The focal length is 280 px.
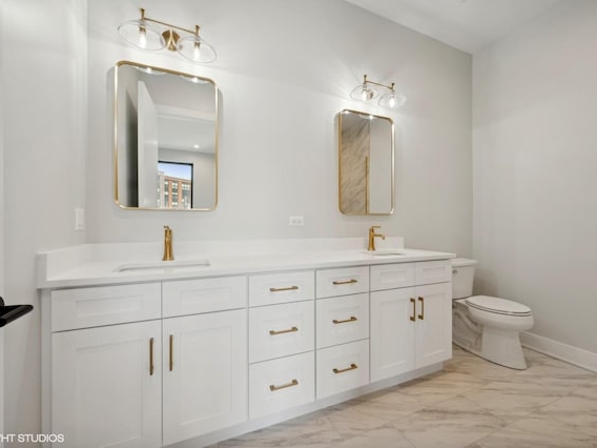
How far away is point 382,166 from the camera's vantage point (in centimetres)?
246

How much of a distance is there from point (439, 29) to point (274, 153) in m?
2.04

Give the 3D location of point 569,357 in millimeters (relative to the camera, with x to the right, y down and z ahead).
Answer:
(2173, 1065, 2168)

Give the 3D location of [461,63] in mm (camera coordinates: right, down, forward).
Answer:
(1711, -1672, 2881)

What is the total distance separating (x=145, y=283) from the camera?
1.26 metres

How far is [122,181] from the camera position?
1700 mm

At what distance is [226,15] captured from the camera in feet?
6.29

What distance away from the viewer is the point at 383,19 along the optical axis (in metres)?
2.44

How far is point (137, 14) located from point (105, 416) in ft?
6.86

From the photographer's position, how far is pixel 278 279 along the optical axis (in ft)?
4.96

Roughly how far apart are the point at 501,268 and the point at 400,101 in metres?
1.87

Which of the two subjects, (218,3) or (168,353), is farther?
(218,3)

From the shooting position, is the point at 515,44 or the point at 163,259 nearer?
the point at 163,259

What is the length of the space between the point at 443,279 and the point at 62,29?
101 inches

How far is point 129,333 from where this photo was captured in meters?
1.24

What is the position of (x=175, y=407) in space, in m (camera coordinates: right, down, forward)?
(-0.55, 0.82, 1.31)

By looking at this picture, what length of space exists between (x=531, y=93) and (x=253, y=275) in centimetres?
290

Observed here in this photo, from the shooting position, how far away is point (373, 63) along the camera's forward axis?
2419 mm

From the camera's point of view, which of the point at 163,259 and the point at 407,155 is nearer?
the point at 163,259

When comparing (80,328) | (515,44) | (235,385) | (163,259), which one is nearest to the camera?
(80,328)

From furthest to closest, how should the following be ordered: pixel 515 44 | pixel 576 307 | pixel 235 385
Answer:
pixel 515 44
pixel 576 307
pixel 235 385

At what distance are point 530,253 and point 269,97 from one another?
103 inches

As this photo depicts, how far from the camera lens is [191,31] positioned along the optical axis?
183 centimetres
